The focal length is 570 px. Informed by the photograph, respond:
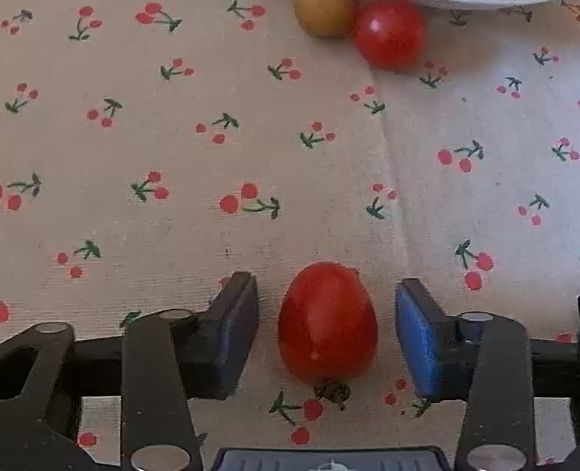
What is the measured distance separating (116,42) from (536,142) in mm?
170

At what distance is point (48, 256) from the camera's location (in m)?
0.17

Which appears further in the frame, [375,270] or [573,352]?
[375,270]

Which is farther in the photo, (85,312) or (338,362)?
(85,312)

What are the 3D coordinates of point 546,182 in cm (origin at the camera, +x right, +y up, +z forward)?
(9.8, 1.8, 20.2)

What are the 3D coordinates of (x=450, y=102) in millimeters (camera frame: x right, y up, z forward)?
(62, 51, 212)

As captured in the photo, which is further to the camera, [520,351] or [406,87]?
[406,87]

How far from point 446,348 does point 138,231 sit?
0.362ft

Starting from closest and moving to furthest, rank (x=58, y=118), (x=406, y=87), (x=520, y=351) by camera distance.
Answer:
(x=520, y=351)
(x=58, y=118)
(x=406, y=87)

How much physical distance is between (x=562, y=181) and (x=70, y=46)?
0.20 m

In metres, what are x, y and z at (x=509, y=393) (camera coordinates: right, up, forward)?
(0.031, -0.024, 0.077)

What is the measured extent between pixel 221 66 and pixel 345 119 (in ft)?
0.17

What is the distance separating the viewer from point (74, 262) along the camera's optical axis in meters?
0.17

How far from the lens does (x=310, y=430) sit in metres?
0.16

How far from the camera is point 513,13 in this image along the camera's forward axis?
23.3 centimetres

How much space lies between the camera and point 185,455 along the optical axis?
0.07 metres

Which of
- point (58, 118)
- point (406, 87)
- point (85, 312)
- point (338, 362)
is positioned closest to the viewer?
point (338, 362)

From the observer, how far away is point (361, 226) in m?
0.19

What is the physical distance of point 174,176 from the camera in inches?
7.39

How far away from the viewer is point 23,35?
201mm

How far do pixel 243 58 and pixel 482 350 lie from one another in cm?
15.5

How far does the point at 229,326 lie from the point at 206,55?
128 mm

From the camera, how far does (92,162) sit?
0.19m
